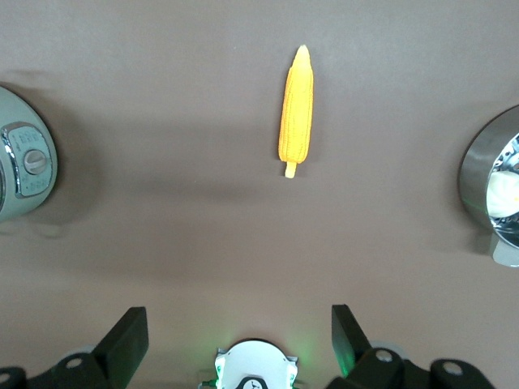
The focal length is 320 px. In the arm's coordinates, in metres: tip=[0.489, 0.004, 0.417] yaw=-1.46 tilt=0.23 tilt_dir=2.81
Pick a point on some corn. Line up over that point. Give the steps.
Corn: pixel (296, 117)
Spot straight below the gripper: (275, 155)
Error right in the image ≈ 0.034 m
Error up in the image ≈ 0.068 m
Image right, in the arm's axes = (cos(yaw), sin(yaw)) = (cos(-1.46), sin(-1.46)) = (0.111, -0.994)
Image up, in the arm's axes = (-sin(yaw), cos(yaw)) = (0.994, 0.111)
Move = error right × image right + error up × image up = 0.034 × (0.111, -0.994) + 0.068 × (0.994, 0.111) = (0.071, -0.026) m
Goal = tip + move = (0.489, 0.004) + (0.071, -0.026) = (0.560, -0.022) m
Distance to move = √(0.071² + (-0.026)²) = 0.076 m
Lined up to begin with (within 0.02 m)? 0.076 ≥ 0.02, so no
